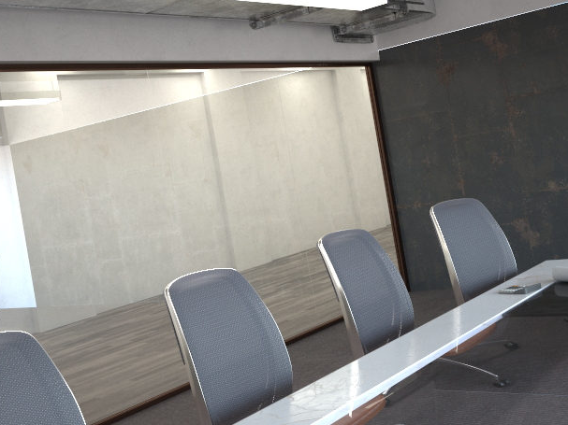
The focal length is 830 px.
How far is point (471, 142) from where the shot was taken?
26.5 feet

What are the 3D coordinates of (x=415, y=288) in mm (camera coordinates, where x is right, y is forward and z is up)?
(1374, 8701, -786)

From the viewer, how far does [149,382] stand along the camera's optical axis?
234 inches

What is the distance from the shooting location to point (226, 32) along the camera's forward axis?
673cm

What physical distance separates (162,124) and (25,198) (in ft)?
4.39

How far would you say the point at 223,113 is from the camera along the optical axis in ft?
22.3

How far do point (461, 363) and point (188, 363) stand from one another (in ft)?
3.05

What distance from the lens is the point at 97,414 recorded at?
557 cm

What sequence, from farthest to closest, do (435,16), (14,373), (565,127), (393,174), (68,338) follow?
(393,174) → (435,16) → (565,127) → (68,338) → (14,373)

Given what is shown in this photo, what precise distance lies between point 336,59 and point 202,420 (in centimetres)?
556

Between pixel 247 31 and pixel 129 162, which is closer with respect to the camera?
pixel 129 162

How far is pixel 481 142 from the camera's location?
8005mm

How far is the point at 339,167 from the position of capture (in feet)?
26.3

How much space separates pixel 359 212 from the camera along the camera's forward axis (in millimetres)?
8208

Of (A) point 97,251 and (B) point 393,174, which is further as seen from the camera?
(B) point 393,174

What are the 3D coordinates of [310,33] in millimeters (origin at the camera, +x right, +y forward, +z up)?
(244, 7639, 1672)

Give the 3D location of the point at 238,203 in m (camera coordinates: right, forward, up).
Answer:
(-0.38, 6.83, 0.08)

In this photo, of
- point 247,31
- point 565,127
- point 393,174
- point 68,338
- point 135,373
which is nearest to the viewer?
point 68,338

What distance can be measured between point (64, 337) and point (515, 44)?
191 inches

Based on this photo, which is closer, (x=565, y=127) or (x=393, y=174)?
(x=565, y=127)

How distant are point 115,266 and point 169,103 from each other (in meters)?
1.36

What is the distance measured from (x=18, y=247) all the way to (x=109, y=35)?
1.62 m

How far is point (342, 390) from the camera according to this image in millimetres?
2747
